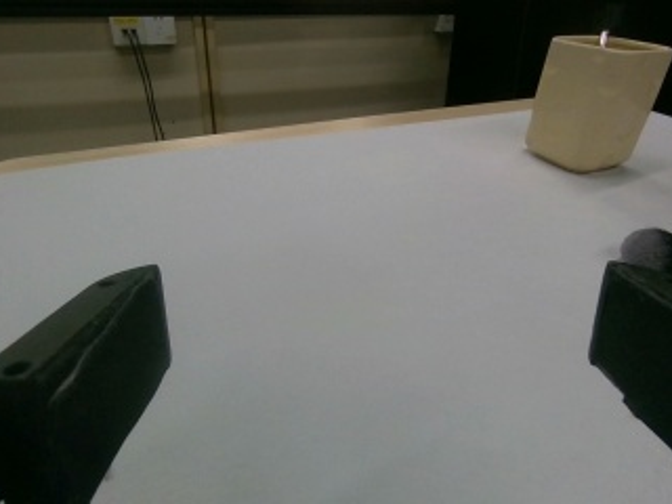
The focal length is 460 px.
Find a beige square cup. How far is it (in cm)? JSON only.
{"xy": [601, 80], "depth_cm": 38.1}
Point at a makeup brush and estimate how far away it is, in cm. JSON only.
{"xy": [656, 248], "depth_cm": 28.1}
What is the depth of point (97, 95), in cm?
131.1
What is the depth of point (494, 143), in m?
0.484
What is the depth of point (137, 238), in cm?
30.6
